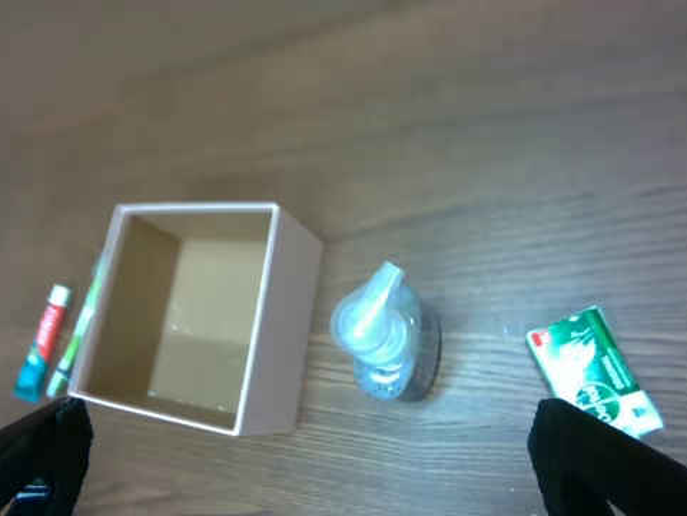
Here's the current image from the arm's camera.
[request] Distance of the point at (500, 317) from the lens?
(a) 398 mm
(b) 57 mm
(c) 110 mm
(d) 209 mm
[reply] a
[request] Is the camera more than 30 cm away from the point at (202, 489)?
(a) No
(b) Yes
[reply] b
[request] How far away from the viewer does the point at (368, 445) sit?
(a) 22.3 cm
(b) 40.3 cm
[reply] b
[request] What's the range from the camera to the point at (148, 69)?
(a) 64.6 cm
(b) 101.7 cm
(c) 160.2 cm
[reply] a
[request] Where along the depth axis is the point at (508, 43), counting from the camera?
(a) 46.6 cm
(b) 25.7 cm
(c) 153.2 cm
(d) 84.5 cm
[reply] a
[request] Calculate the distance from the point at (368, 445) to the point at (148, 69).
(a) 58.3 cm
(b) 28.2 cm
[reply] a
